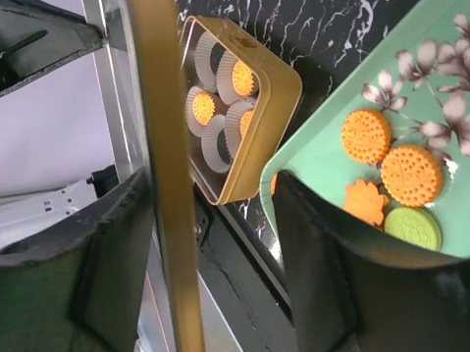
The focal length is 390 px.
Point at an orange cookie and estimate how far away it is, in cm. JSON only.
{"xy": [411, 173], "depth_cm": 29.6}
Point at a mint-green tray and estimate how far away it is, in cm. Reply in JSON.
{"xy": [454, 98], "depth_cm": 27.7}
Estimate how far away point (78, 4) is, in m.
0.70
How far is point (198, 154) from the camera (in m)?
0.55
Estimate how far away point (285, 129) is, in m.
0.43
